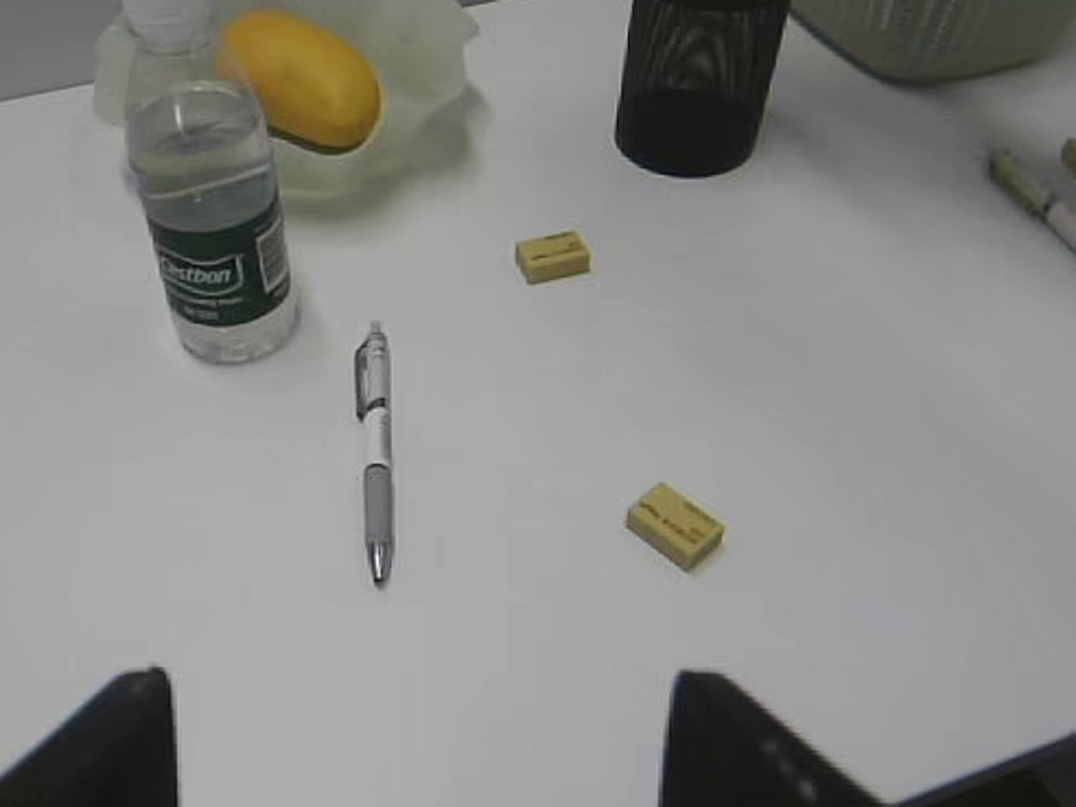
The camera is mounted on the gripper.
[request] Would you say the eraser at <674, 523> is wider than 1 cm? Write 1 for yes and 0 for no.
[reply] 1
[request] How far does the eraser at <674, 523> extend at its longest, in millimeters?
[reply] 35 mm.
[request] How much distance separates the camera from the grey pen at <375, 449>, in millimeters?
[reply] 459 mm.
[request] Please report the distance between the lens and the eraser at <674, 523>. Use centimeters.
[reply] 42.3 cm.
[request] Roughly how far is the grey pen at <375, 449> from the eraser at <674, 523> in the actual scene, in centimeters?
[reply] 12.7 cm.
